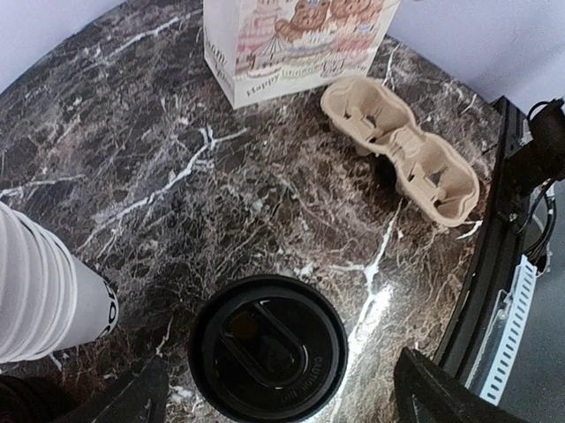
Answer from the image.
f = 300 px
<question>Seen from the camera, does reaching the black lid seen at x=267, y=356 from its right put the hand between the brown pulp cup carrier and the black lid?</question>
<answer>yes</answer>
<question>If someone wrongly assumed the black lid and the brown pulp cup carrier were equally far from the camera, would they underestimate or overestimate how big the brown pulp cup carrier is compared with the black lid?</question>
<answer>underestimate</answer>
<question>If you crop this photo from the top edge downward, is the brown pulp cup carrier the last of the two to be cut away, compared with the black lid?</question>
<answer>no</answer>
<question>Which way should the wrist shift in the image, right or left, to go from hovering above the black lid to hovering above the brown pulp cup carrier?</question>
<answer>right</answer>
